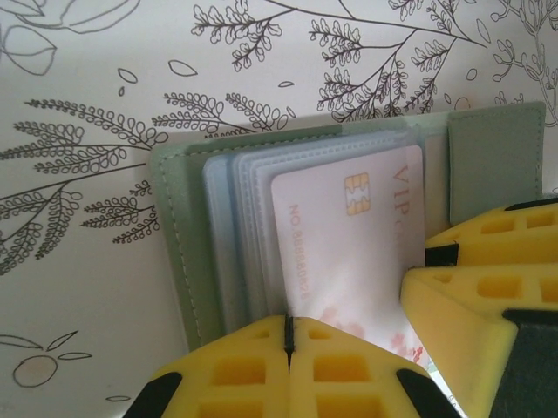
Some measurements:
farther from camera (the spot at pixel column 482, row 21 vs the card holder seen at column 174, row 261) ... spot at pixel column 482, row 21
